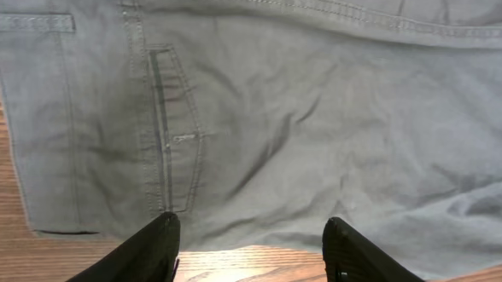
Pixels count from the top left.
The forward distance from the fingertips along the gripper's axis to the grey cloth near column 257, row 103 is 0.16m.
